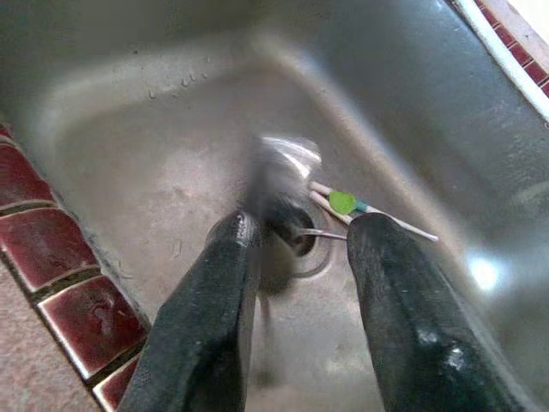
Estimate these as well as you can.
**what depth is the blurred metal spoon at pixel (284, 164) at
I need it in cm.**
around 31.7 centimetres

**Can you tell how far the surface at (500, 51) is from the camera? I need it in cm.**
around 25.8 centimetres

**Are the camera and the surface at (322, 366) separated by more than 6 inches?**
yes

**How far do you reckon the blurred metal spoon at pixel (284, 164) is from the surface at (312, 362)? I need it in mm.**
around 167 millimetres

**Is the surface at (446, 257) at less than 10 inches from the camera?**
no

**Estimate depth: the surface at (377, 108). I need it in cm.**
around 34.3 centimetres

